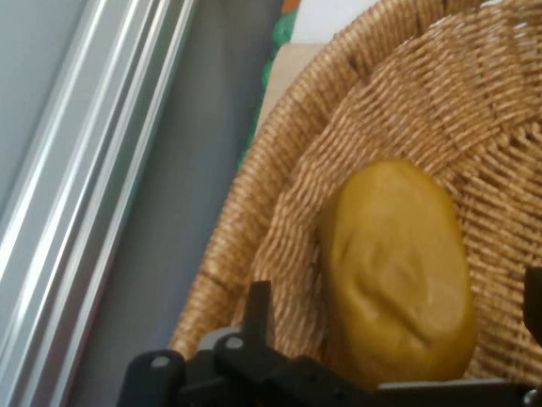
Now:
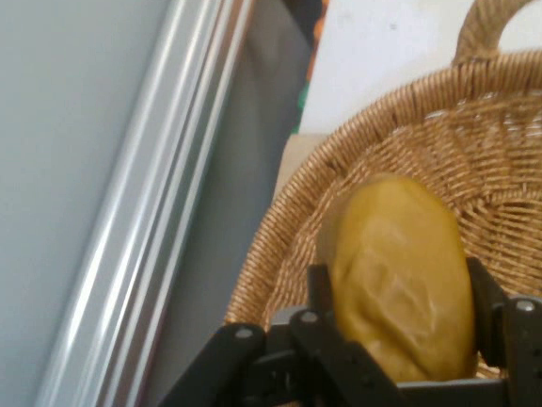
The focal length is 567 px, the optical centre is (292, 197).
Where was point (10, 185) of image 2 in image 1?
out of view
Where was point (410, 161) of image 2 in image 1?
[450, 69]
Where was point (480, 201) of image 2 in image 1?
[535, 125]
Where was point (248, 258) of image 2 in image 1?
[237, 184]
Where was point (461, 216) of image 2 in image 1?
[510, 144]
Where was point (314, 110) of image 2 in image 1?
[310, 17]
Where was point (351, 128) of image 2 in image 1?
[386, 9]
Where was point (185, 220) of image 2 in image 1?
[138, 160]
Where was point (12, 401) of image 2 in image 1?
out of view
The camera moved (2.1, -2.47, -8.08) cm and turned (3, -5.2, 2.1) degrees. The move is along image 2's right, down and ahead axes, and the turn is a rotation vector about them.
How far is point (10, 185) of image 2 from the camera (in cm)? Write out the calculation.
In image 1: out of view, so can't triangulate
Depth ≈ 45.9 cm
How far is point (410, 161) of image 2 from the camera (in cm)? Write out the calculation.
In image 1: (450, 69)
Lens distortion: small
Corrected for the turn = (450, 69) rotated by (-3, 5.2, -2.1) degrees = (501, 90)
Disparity in x = 501 - 410 = 91 px
Pixels from centre = 501 - 292 = 209 px
Depth = (focal length × move right - pixels from centre × move ahead) / disparity = (567 × 2.1 - 209 × (-8.08)) / 91 = (1190.7 - (-1688.72)) / 91 = 2879.42 / 91 = 31.6 cm
